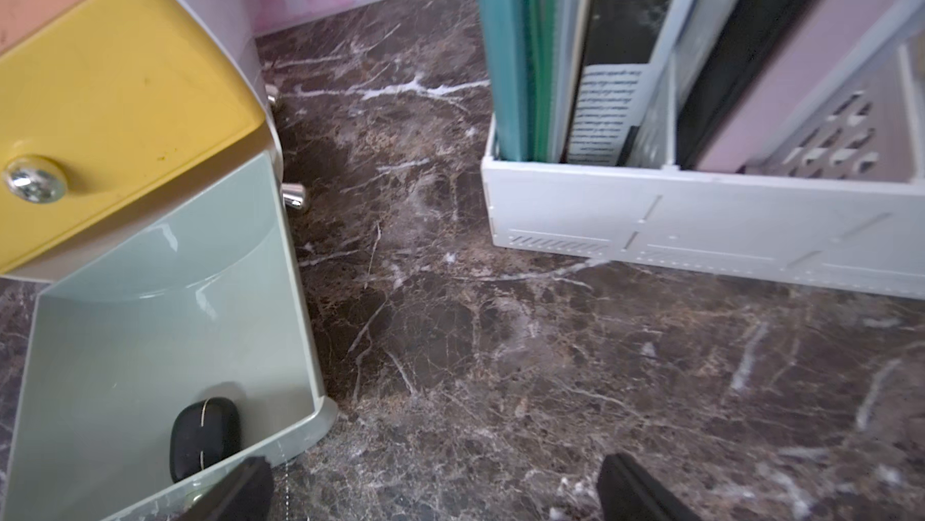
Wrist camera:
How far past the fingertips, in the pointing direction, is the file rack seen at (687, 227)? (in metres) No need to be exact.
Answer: 0.11
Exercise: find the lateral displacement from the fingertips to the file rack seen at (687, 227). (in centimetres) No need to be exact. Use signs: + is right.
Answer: +13
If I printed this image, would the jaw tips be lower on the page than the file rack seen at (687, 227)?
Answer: yes
